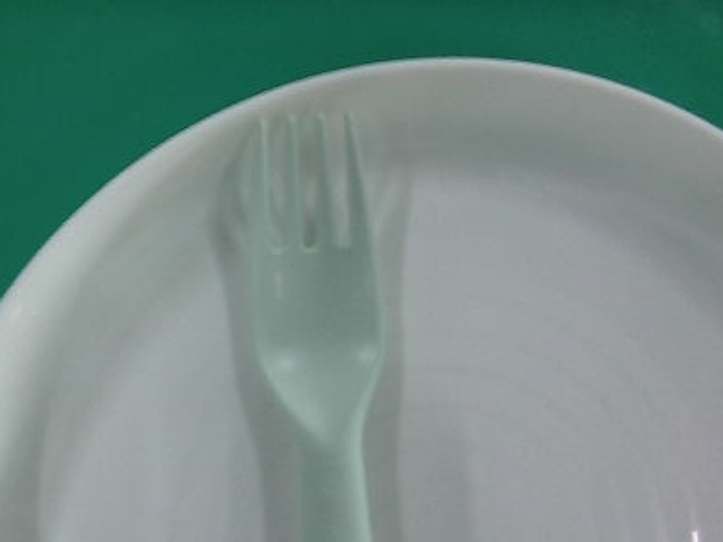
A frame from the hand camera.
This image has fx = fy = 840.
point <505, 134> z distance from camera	6 in.
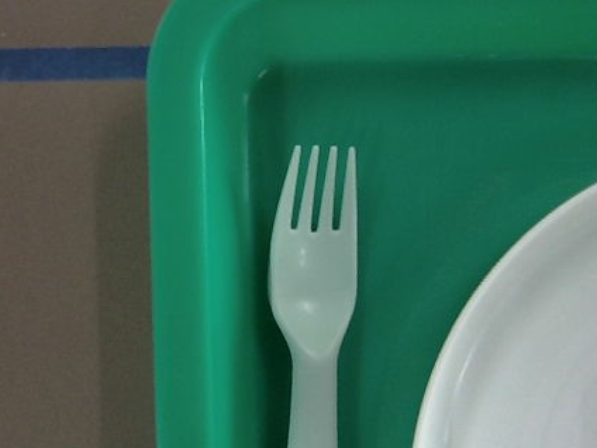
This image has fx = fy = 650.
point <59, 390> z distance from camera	8 in.
